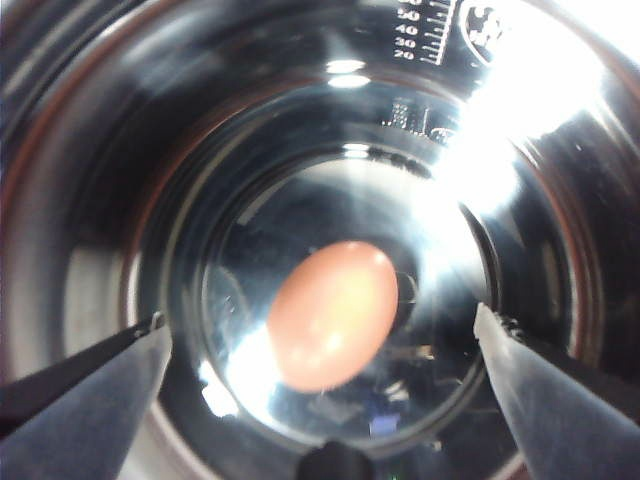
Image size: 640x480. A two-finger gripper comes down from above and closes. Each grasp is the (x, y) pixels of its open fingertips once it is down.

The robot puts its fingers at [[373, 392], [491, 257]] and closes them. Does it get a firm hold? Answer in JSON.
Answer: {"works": false, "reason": "slips"}

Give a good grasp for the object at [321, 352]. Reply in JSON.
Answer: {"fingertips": [[274, 267], [400, 367]]}

